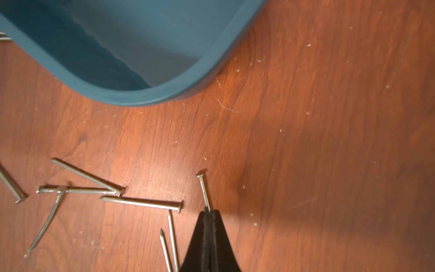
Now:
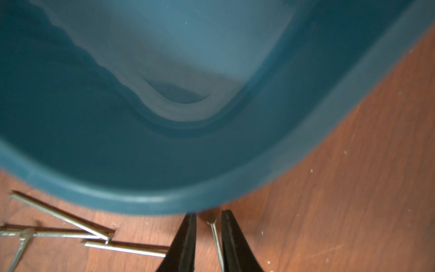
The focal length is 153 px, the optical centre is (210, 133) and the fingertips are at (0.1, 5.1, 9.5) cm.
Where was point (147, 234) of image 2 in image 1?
[150, 190]
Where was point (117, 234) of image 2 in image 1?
[127, 191]
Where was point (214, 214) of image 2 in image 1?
[203, 170]
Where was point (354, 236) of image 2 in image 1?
[327, 189]
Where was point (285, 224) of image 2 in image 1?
[263, 179]
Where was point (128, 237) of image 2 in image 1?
[135, 193]
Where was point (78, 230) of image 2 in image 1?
[98, 188]
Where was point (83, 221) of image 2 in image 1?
[102, 180]
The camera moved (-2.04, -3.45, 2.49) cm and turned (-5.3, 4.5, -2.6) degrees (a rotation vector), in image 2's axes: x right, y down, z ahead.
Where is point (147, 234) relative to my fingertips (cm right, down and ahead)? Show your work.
Same point in image 1: (150, 190)
Lens distortion: small
Without the rotation = (150, 190) rotated by (5.3, -4.5, 2.6) degrees = (135, 173)
Parallax in y = 173 - 234 = -61 px
Pixels from centre = 173 - 133 = 40 px
Depth = (focal length * move down - pixels from centre * move ahead) / parallax = (153 * (-3.45) - 40 * 2.49) / (-61) = (-527.85 - 99.6) / (-61) = -627.45 / (-61) = 10.3 cm
Right of the camera: about -4.3 cm
Down from the camera: about 6.3 cm
From the fingertips = (right, down, depth) - fingertips = (-4.3, 6.3, 10.3) - (0.1, 5.1, 9.5) = (-4.4, 1.2, 0.8) cm
Is that point where the fingertips would close? maybe
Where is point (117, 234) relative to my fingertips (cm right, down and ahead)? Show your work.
Same point in image 1: (127, 191)
Lens distortion: small
Without the rotation = (127, 191) rotated by (5.3, -4.5, 2.6) degrees = (111, 174)
Parallax in y = 174 - 234 = -60 px
Pixels from centre = 174 - 133 = 41 px
Depth = (focal length * move down - pixels from centre * move ahead) / parallax = (153 * (-3.45) - 41 * 2.49) / (-60) = (-527.85 - 102.09) / (-60) = -629.94 / (-60) = 10.5 cm
Right of the camera: about -6.4 cm
Down from the camera: about 6.5 cm
From the fingertips = (right, down, depth) - fingertips = (-6.4, 6.5, 10.5) - (0.1, 5.1, 9.5) = (-6.5, 1.4, 1.0) cm
Is that point where the fingertips would close? no
